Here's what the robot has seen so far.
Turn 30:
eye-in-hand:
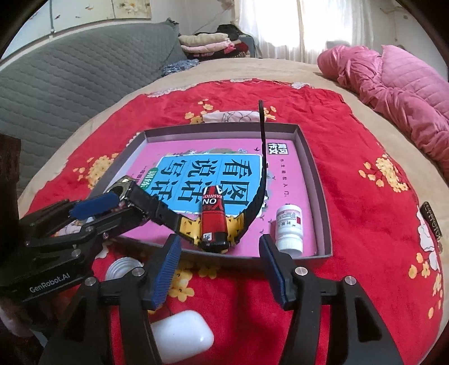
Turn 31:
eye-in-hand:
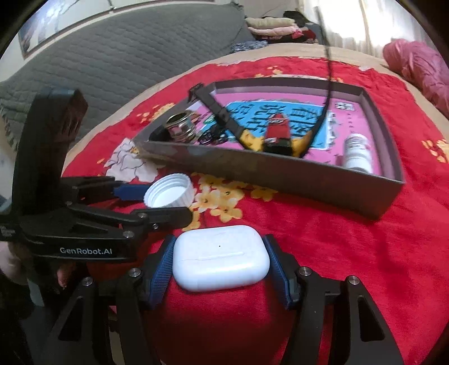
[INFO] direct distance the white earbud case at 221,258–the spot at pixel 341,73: 54.6 cm.
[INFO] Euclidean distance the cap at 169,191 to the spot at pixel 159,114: 26.2 cm.
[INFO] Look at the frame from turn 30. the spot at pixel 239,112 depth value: 34.2 cm.
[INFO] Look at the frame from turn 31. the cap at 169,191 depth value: 17.3 cm.
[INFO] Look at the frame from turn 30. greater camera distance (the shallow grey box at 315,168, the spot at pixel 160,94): The spot at pixel 160,94.
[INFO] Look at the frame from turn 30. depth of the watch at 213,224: 15.0 cm.
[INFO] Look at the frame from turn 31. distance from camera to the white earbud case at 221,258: 9.3 cm.
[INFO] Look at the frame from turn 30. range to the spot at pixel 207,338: 10.4 cm.
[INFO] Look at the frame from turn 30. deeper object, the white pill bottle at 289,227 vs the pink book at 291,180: The pink book.
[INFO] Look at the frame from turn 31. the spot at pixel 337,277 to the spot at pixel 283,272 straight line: 4.6 cm.
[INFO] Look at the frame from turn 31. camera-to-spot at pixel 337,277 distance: 8.1 cm.
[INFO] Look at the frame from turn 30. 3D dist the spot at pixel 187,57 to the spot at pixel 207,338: 208.2 cm.
